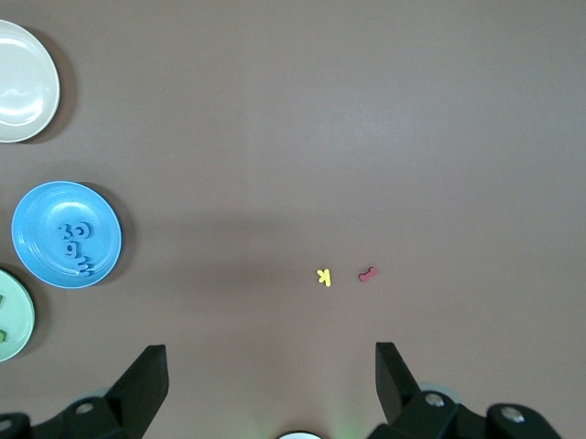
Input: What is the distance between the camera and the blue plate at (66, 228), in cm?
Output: 64.6 centimetres.
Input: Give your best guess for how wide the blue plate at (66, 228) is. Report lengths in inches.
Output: 7.8 inches.
